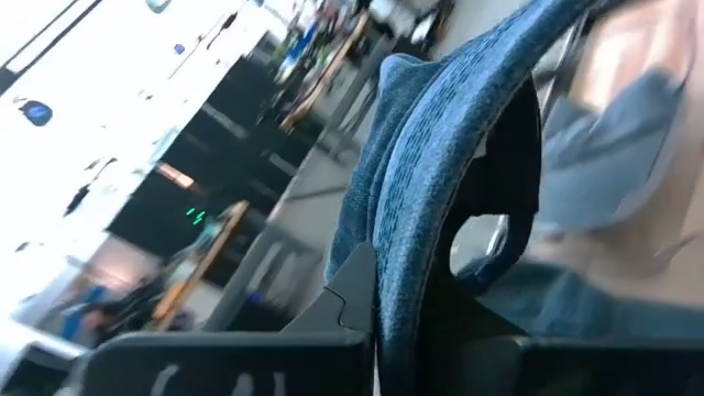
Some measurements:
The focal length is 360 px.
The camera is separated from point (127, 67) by 3.63 m.
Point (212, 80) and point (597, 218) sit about 4.24 m from each other.
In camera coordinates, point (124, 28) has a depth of 3.63 m.
